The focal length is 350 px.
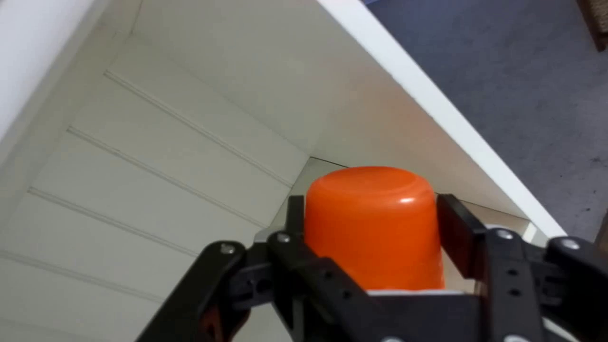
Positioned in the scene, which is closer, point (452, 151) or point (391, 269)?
point (391, 269)

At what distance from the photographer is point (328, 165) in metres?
0.432

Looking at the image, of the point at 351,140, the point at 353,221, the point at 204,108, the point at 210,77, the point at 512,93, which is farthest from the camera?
the point at 512,93

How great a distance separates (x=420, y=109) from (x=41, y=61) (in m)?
0.140

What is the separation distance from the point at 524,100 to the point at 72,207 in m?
2.484

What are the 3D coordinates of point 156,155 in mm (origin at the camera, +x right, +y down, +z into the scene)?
(-161, -20, 376)

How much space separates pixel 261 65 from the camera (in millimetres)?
223

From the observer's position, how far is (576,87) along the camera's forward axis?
1.994 meters

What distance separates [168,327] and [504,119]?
8.282 feet

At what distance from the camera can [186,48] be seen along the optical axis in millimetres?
286

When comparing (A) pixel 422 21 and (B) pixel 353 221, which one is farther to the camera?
(A) pixel 422 21

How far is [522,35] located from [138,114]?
2.783 meters

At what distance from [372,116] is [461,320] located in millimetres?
136

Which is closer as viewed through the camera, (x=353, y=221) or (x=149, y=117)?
(x=353, y=221)

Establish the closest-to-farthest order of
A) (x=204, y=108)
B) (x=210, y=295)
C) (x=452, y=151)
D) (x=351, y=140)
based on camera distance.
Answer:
(x=210, y=295), (x=452, y=151), (x=351, y=140), (x=204, y=108)

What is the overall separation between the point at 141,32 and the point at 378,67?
0.268m

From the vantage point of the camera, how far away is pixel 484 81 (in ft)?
8.061

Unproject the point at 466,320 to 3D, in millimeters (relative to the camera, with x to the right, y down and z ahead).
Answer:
(40, 36, 86)

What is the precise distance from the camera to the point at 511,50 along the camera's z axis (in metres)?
2.413

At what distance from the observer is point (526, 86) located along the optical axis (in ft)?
7.279

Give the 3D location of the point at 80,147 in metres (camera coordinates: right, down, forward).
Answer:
(-0.221, -0.025, 0.343)

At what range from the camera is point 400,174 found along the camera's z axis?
167 millimetres

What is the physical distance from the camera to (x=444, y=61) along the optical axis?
2.823 meters
